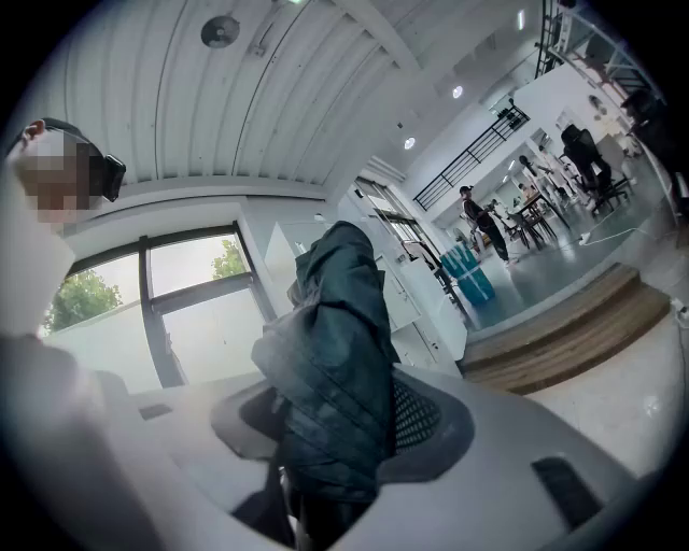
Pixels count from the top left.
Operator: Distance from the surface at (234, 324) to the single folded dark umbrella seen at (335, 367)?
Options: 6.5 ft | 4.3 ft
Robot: 4.3 ft
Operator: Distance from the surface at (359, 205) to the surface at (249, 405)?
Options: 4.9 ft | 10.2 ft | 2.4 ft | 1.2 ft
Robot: 10.2 ft
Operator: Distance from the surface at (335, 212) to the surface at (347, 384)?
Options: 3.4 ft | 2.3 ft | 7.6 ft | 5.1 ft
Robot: 7.6 ft
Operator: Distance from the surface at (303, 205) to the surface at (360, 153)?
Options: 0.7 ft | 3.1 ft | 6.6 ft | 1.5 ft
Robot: 3.1 ft
